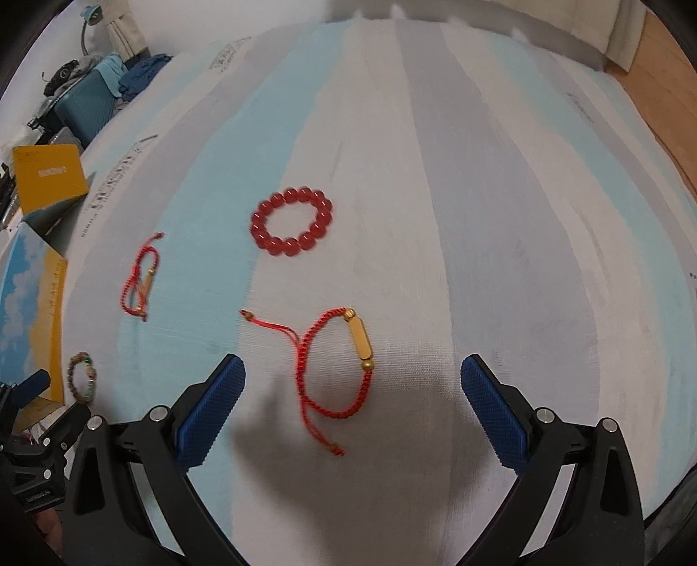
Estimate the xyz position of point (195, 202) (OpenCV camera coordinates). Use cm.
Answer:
(-17.7, -9.0, 25.0)

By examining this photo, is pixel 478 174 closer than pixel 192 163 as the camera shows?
Yes

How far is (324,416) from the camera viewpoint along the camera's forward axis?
15.6 centimetres

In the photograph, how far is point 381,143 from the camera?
279 mm

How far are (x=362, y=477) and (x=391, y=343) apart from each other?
0.308 ft

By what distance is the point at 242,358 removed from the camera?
174 millimetres

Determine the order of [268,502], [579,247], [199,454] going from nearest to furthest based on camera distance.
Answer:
[199,454], [268,502], [579,247]

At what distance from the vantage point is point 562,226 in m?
0.216

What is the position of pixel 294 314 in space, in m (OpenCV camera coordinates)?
(-0.043, 0.022, 0.187)

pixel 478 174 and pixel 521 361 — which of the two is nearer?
pixel 521 361

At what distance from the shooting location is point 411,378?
0.165 meters

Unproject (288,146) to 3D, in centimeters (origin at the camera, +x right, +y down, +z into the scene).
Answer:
(-8.1, -16.6, 28.6)

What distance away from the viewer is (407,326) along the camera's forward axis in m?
0.181

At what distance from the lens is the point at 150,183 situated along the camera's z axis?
0.283m

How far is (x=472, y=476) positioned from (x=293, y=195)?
27.2 centimetres

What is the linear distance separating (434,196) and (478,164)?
8.7cm

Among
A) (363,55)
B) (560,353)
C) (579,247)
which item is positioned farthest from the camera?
(363,55)

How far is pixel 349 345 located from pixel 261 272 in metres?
0.091

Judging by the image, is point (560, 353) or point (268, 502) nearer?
point (268, 502)

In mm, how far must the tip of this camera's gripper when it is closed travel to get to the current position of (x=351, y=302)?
65

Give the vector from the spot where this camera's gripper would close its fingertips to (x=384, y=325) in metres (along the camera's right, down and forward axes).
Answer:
(0.019, -0.008, 0.053)

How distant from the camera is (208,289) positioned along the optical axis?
0.200m

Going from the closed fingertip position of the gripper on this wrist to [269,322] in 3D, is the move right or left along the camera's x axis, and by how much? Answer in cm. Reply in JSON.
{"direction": "left", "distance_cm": 6.3}

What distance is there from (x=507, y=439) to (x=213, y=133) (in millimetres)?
470

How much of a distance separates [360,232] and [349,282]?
1.86 inches

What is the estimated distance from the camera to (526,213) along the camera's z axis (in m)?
0.224

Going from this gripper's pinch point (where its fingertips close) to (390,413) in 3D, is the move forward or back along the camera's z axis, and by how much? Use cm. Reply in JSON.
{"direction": "forward", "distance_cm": 2.7}
